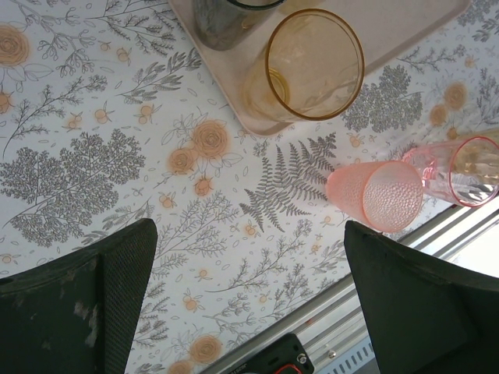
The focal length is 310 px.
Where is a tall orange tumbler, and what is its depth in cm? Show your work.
Location: (380, 194)
Edge pixels: (330, 200), (422, 194)
Size in pixels = sqrt((422 - 330)^2 + (200 - 194)^2) = 92 px
Physical size ≈ 10.3 cm
Depth = focal length * physical size / size in pixels = 310 * 10.3 / 92 = 34.7 cm
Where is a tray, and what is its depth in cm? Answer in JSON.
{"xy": [388, 26], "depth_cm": 39.9}
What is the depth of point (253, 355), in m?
0.407
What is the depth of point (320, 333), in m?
0.432
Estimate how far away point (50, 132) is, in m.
0.318
